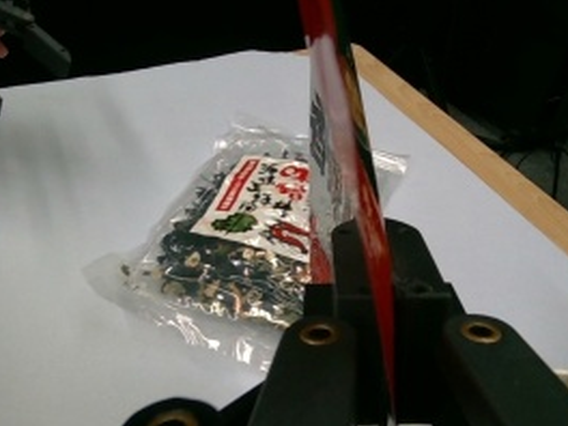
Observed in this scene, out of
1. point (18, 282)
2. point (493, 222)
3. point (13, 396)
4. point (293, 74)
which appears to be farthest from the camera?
point (293, 74)

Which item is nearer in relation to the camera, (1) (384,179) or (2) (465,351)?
(2) (465,351)

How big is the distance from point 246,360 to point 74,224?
20.0 centimetres

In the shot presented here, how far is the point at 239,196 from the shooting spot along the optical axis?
0.411 m

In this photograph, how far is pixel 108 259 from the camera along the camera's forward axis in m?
0.364

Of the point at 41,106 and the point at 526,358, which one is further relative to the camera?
the point at 41,106

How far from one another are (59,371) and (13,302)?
0.073 metres

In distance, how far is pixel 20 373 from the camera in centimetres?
31.9

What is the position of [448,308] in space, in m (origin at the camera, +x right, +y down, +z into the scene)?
(0.028, 0.016, 0.075)

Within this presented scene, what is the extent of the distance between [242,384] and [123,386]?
76mm

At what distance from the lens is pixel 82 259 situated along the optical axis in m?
0.390

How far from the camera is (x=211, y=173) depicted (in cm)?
44.3

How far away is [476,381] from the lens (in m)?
0.058

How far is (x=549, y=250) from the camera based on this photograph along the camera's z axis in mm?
402

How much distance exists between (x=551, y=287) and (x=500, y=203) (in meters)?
0.105

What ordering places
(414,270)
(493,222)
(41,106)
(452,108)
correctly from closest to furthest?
(414,270)
(493,222)
(41,106)
(452,108)

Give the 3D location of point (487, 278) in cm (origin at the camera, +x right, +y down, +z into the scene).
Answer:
(17.3, 5.6, 37.9)

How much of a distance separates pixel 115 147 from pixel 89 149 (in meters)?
0.024

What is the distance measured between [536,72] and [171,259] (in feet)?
4.914

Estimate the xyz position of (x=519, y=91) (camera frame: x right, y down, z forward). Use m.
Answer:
(0.805, -0.416, 1.524)

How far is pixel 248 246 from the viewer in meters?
0.364

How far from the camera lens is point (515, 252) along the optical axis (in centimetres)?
40.0

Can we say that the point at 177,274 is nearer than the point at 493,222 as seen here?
Yes
